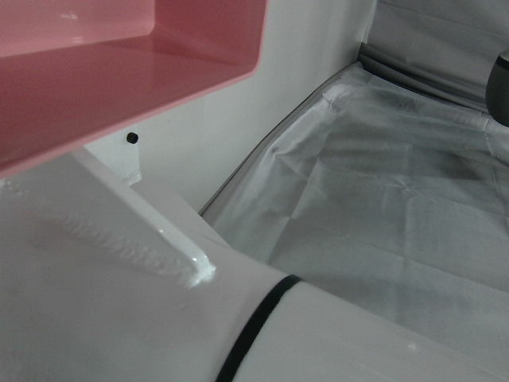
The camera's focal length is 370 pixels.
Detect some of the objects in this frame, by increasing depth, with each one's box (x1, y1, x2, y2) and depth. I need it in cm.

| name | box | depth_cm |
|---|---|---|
| gray fabric sheet | [204, 64, 509, 376] | 65.4 |
| gray fabric sheet | [359, 0, 509, 109] | 110.0 |

